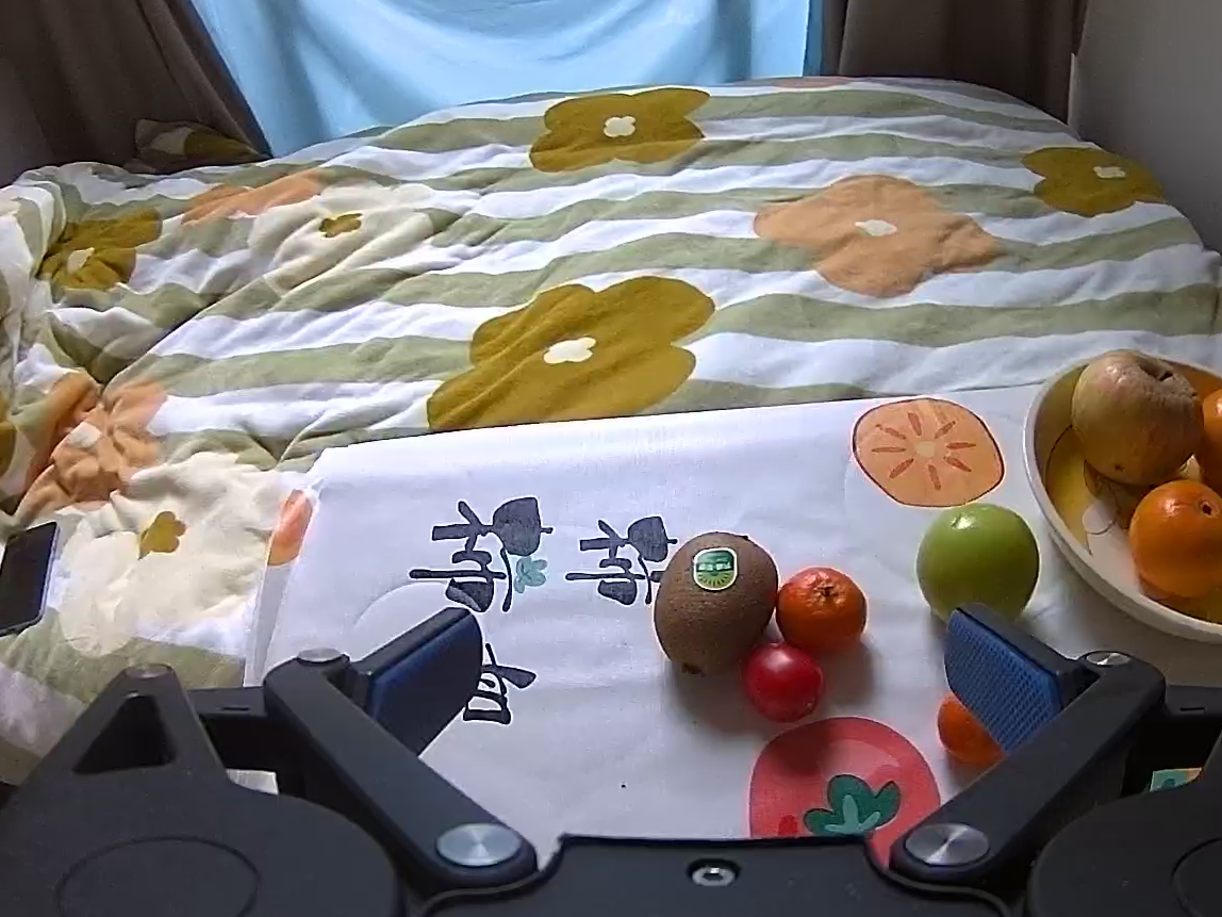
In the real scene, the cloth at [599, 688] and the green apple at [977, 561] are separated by 0.167 m, point to point.
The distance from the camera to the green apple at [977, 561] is 0.314 m.
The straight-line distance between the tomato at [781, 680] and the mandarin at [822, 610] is 0.035 m.
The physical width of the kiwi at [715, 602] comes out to 0.047 m.
